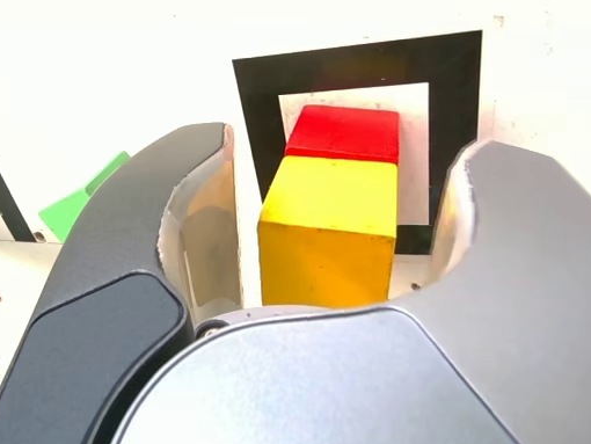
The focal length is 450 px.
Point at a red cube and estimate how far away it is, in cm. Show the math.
Pixel: (344, 135)
Opposite edges: (294, 129), (399, 137)
Size in pixels = √((399 − 294)² + (137 − 129)²) = 105 px
True size ≈ 4.0 cm
Depth = focal length × true size / size in pixels = 450 × 4.0 / 105 = 17.1 cm
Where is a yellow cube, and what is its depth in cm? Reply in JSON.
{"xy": [328, 227], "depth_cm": 13.1}
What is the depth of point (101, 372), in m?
0.06
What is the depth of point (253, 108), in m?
0.21
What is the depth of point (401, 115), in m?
0.19
